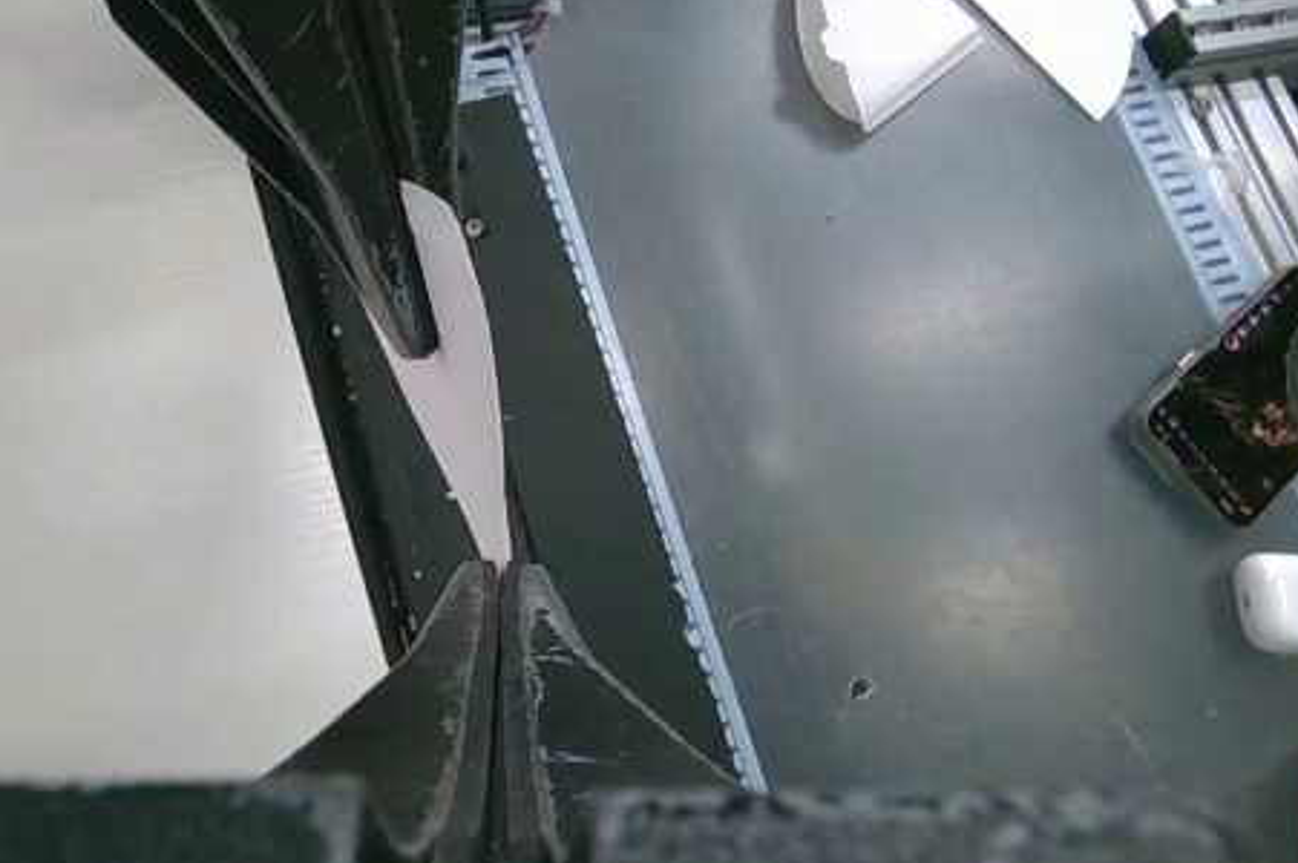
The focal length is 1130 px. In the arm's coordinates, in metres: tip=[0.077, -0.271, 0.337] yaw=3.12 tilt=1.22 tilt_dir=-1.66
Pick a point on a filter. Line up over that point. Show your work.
Filter: pixel (453, 372)
Where the gripper would land: (369, 759)
Gap right in the image ≈ -0.004 m
Gap up in the image ≈ 0.042 m
Image right, in the arm's axes = (cos(yaw), sin(yaw)) = (cos(3.12), sin(3.12)) = (-1.000, 0.022)
Image up, in the arm's axes = (-sin(yaw), cos(yaw)) = (-0.022, -1.000)
Move = gap right · image right + gap up · image up = -0.004 · (-1.000, 0.022) + 0.042 · (-0.022, -1.000) = (0.003, -0.042) m
New position = tip + move = (0.077, -0.271) + (0.003, -0.042) = (0.080, -0.313) m
Length of the move = √(0.003² + (-0.042)²) = 0.042 m
Lined up before moving (within 0.02 m)? 0.042 ≥ 0.02, so no
